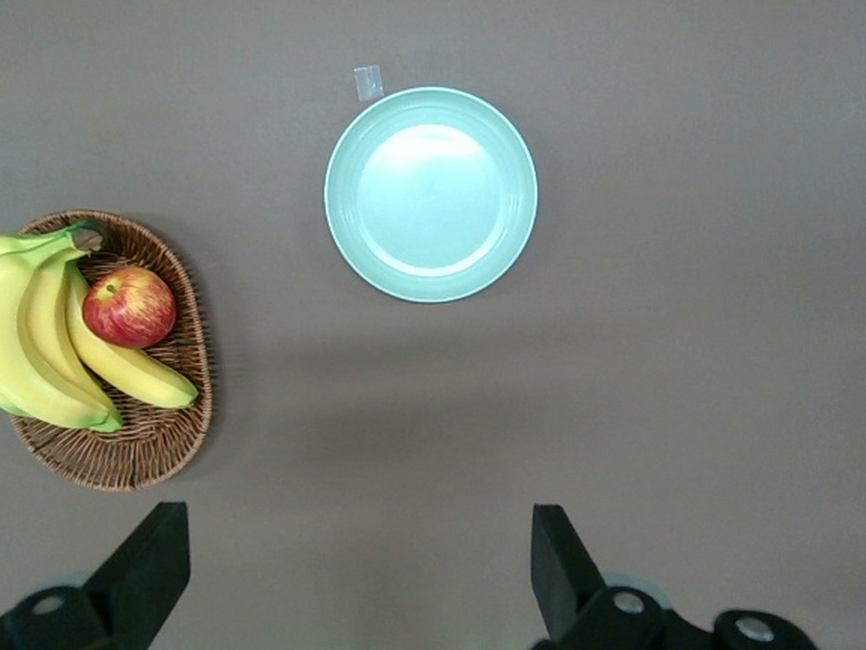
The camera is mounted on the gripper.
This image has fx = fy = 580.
gripper has to go left to reach the mint-green plate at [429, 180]?
(A) Yes
(B) No
Answer:
B
Side offset from my fingertips to the red-yellow apple?
(A) 23.4 cm to the left
(B) 23.4 cm to the right
Answer:
A
Would the red-yellow apple remain out ahead of the end effector after it moves 50 cm forward?
(A) No
(B) Yes
Answer:
A
How far does the arm still need to advance before the fingertips are even with the mint-green plate?
(A) 40.8 cm
(B) 27.9 cm
(C) 59.9 cm
(D) 87.7 cm
Answer:
A
quick one: wrist camera frame, up or down for the fingers to point at the red-yellow apple
(A) up
(B) down
Answer:
A
How big a vertical shift, in the gripper frame, aims the gripper at the mint-green plate?
(A) 13.8 cm up
(B) 13.8 cm down
Answer:
A
